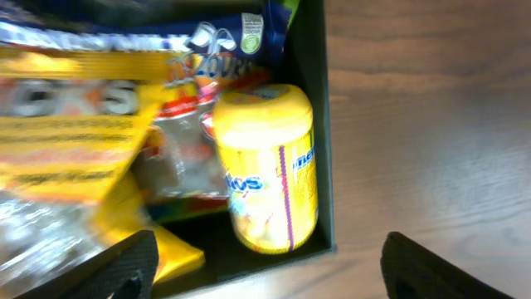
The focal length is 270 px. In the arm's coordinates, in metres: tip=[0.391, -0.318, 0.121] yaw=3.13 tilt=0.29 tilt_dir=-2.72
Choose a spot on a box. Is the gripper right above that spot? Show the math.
Box: at (233, 262)
Spot straight below the gripper: (240, 183)
Error right in the image ≈ -0.003 m
Error up in the image ≈ -0.060 m
Image right, in the arm's axes = (cos(yaw), sin(yaw)) = (cos(3.13), sin(3.13)) = (-1.000, 0.012)
Image up, in the arm's axes = (-sin(yaw), cos(yaw)) = (-0.012, -1.000)
Move = error right × image right + error up × image up = -0.003 × (-1.000, 0.012) + (-0.060) × (-0.012, -1.000) = (0.004, 0.060) m
Goal = tip + move = (0.391, -0.318) + (0.004, 0.060) = (0.395, -0.258) m
Length of the move = √(0.004² + 0.060²) = 0.060 m
Lined up (within 0.02 m)? 0.060 ≥ 0.02, so no
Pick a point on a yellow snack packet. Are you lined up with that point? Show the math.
Yellow snack packet: at (81, 99)
Spot straight below the gripper: (240, 183)
Error right in the image ≈ -0.070 m
Error up in the image ≈ 0.044 m
Image right, in the arm's axes = (cos(yaw), sin(yaw)) = (cos(3.13), sin(3.13)) = (-1.000, 0.012)
Image up, in the arm's axes = (-sin(yaw), cos(yaw)) = (-0.012, -1.000)
Move = error right × image right + error up × image up = -0.070 × (-1.000, 0.012) + 0.044 × (-0.012, -1.000) = (0.069, -0.045) m
Goal = tip + move = (0.391, -0.318) + (0.069, -0.045) = (0.460, -0.363) m
Length of the move = √(0.069² + (-0.045)²) = 0.082 m
Lined up (within 0.02 m)? 0.082 ≥ 0.02, so no
